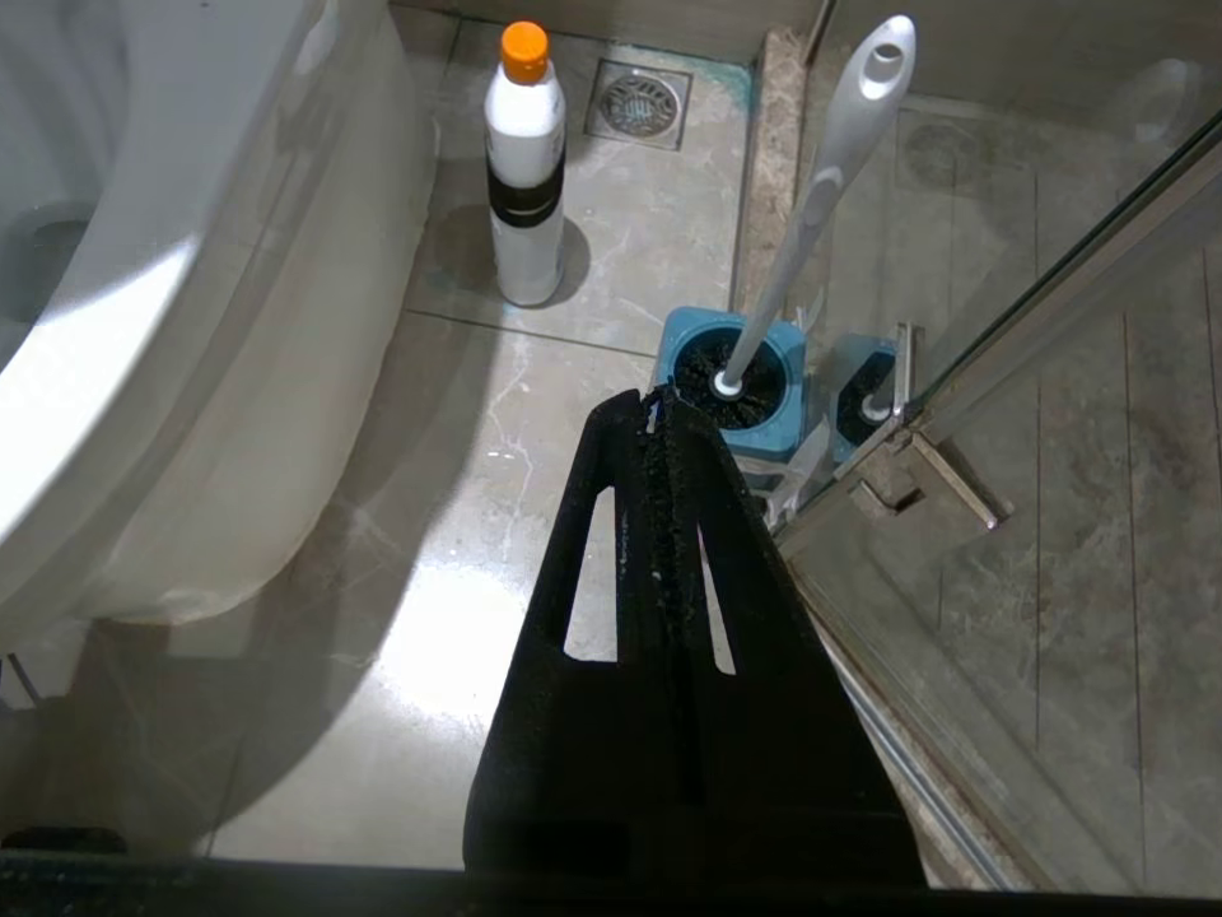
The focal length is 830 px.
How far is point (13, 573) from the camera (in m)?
0.312
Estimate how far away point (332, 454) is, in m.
0.684
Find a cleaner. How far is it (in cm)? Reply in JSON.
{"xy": [527, 93], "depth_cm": 56.1}
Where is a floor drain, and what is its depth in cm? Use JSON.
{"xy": [640, 93], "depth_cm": 86.2}
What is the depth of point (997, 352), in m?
0.322
